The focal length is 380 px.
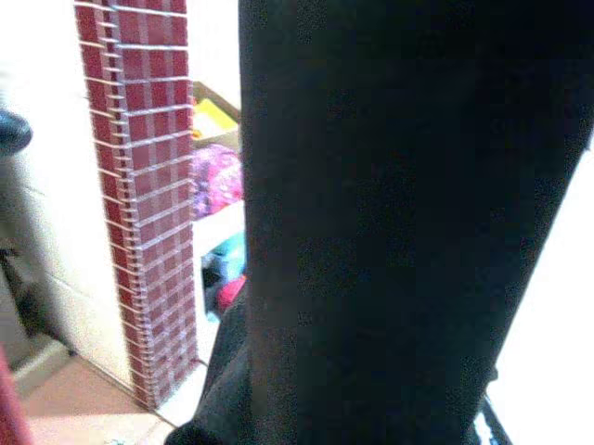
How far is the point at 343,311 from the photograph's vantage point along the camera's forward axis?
73 mm

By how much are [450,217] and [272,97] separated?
0.121ft

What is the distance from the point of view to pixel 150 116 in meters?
0.624

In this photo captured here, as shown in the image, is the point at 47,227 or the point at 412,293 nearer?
the point at 412,293

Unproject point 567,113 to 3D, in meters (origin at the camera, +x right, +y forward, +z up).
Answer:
(0.044, 0.061, 0.017)

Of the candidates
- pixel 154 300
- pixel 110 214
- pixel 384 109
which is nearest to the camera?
pixel 384 109

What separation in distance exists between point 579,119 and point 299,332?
0.062m

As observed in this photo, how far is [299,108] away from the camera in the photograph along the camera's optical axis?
64 millimetres

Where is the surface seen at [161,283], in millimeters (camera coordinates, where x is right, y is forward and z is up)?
(-278, 778, -136)

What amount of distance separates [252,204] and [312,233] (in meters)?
0.013

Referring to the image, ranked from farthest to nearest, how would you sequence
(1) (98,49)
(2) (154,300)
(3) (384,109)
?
(2) (154,300)
(1) (98,49)
(3) (384,109)

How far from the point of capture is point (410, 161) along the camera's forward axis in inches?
2.37

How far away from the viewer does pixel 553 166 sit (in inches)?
2.42

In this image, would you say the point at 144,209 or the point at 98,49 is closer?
the point at 98,49

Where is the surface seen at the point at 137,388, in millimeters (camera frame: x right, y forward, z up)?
(-378, 898, -411)

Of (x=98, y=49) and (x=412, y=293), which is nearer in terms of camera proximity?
(x=412, y=293)

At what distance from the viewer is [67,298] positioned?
3.031 feet

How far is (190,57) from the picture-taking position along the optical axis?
67.1 centimetres

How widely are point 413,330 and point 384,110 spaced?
0.138 feet

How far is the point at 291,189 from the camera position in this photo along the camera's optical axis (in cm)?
6.6

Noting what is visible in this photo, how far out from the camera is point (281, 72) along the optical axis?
6.4cm

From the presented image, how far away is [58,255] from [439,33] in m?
0.984

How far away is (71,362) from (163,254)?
51.9 centimetres
